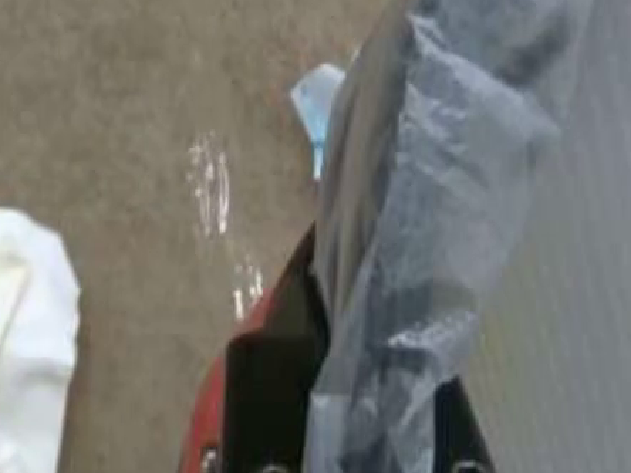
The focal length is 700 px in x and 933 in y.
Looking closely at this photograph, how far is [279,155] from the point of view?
52.5 centimetres

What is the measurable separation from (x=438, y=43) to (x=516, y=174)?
2.0 centimetres

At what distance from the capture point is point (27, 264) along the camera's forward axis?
40.1 centimetres

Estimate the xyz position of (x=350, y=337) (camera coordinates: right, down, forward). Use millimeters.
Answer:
(5, 11, 103)

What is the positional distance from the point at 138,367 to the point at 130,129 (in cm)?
14.1

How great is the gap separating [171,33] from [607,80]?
43.0 cm

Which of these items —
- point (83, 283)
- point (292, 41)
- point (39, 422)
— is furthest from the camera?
point (292, 41)

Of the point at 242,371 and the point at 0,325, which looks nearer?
the point at 242,371

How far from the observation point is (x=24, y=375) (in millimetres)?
374

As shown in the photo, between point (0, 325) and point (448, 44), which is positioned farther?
point (0, 325)

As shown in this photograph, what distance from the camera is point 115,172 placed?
1.586 ft

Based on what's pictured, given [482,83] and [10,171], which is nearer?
[482,83]

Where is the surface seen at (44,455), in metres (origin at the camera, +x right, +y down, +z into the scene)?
(-0.149, 0.090, 0.366)

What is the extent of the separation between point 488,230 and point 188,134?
0.423 metres

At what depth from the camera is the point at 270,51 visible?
56.5 centimetres

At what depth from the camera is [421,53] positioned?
0.349 ft

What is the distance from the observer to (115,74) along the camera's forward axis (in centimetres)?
51.7

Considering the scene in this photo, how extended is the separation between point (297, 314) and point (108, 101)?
41.1cm

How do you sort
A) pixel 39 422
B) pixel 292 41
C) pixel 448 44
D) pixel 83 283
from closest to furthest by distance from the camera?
1. pixel 448 44
2. pixel 39 422
3. pixel 83 283
4. pixel 292 41

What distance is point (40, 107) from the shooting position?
1.604 ft

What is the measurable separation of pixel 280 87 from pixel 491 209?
0.453m

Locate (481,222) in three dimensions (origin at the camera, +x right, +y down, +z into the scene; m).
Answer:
(0.025, -0.001, 0.110)

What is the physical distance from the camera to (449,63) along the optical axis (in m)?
0.108
